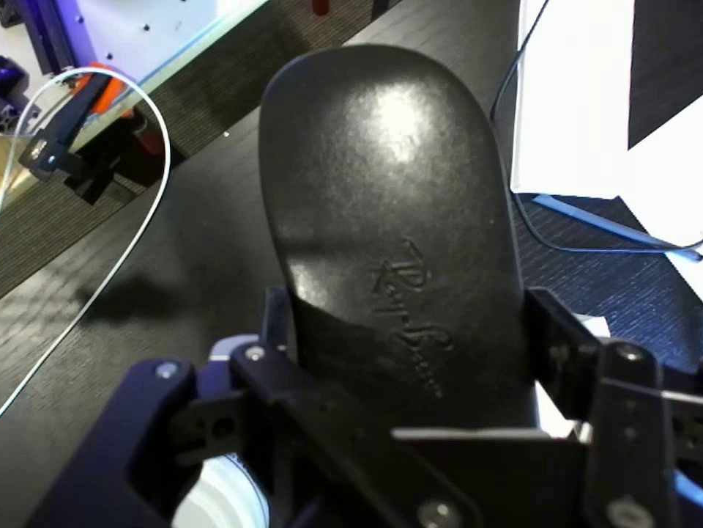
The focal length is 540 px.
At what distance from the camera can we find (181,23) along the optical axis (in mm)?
450

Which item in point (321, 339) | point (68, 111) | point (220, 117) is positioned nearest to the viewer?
point (321, 339)

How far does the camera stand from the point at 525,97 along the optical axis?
0.499 metres

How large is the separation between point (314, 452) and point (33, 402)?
489mm

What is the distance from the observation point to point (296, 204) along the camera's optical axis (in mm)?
152

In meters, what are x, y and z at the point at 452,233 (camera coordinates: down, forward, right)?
(-0.009, 0.155, 0.028)

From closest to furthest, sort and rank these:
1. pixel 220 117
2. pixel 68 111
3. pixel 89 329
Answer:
pixel 68 111 < pixel 89 329 < pixel 220 117

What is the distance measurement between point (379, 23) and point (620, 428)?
474 mm

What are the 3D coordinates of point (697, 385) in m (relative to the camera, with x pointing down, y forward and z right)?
(0.026, 0.123, 0.075)

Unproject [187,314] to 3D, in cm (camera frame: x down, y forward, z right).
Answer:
(4.6, 48.2, -15.0)

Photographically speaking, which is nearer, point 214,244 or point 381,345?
point 381,345

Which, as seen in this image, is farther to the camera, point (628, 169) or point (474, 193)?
point (628, 169)

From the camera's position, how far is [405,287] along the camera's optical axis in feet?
0.498

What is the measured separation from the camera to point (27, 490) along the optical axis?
1.545 feet

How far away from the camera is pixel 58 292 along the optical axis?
1.558ft

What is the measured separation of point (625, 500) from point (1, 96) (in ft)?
1.697

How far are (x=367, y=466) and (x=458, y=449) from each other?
0.022 meters

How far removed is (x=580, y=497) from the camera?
83mm

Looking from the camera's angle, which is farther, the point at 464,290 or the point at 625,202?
the point at 625,202

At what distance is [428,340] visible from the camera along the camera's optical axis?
0.151 m

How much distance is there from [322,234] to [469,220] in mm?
42

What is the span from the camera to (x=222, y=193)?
486 millimetres

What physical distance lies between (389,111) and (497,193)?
40 millimetres
